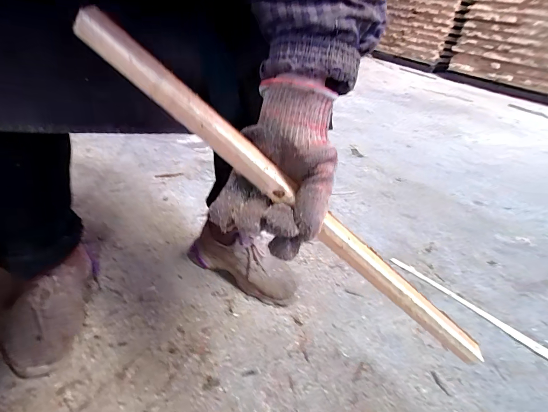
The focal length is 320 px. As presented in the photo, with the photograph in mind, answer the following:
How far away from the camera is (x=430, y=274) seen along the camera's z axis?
0.67 m

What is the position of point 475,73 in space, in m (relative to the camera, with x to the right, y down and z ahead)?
(1.468, -0.967, 2.417)

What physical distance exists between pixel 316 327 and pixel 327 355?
49mm

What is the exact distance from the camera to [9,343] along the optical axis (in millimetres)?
398

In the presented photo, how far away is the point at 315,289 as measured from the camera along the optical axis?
588 mm

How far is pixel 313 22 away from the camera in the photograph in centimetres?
26.3

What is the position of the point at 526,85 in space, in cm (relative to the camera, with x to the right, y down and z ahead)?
(148.8, -71.1, 196.6)

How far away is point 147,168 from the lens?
35.20 inches

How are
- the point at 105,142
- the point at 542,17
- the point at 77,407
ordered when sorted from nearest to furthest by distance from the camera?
the point at 77,407
the point at 105,142
the point at 542,17

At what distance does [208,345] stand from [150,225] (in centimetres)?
32.7

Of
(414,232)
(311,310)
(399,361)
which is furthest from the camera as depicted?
(414,232)

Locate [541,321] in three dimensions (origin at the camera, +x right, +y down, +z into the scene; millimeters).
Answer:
(475, 206, 594)

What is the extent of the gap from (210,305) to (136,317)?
0.11m

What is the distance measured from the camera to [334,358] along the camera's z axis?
1.565 feet

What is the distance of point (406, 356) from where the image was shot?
49.6 cm

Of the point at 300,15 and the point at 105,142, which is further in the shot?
the point at 105,142

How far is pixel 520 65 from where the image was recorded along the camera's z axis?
207.4cm

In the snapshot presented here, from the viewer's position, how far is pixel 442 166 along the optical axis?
113.4 cm

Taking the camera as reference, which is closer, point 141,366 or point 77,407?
point 77,407

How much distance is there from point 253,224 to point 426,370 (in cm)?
40.3

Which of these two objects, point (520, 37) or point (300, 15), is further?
point (520, 37)

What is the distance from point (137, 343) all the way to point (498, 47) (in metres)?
2.79

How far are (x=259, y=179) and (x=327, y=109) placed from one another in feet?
0.27
